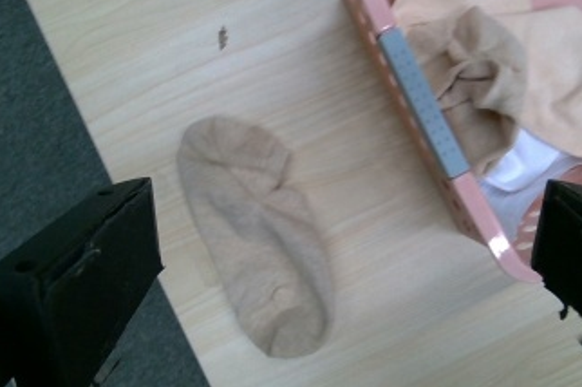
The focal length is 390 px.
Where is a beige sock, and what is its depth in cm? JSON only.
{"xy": [252, 214], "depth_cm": 27.2}
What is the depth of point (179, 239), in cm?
27.1
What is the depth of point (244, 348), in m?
0.27
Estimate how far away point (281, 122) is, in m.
0.27
